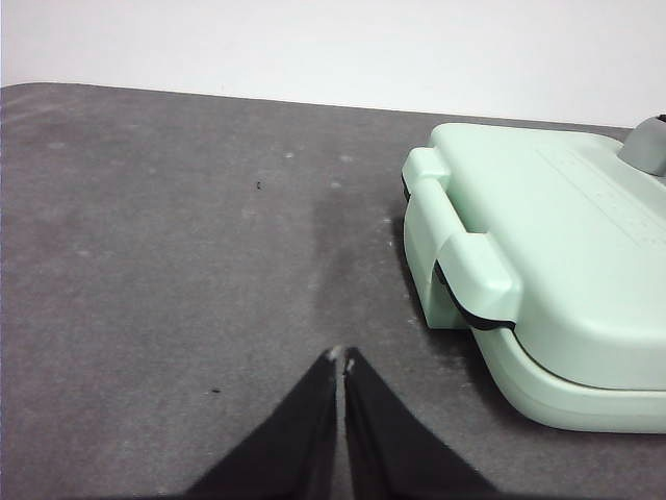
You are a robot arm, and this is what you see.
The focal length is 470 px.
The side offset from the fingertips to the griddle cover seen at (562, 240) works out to 11.2cm right.
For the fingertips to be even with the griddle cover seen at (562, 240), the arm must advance 12.3cm.
